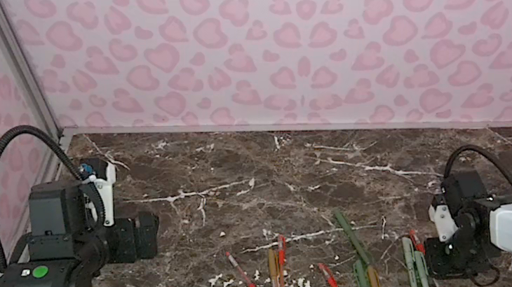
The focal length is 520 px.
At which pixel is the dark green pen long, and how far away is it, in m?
(337, 211), 1.070 m
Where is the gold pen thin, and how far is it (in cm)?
(373, 271), 98.6 cm
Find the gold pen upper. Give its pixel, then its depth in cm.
(273, 257), 100.4 cm
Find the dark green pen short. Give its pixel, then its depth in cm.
(361, 275), 97.4 cm
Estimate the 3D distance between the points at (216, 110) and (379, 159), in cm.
39.4
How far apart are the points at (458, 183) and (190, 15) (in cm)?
60.6
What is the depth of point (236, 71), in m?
1.151
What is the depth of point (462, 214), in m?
0.753
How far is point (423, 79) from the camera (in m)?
1.171
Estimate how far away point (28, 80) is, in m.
1.120
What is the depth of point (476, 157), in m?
1.180
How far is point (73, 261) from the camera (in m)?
0.572
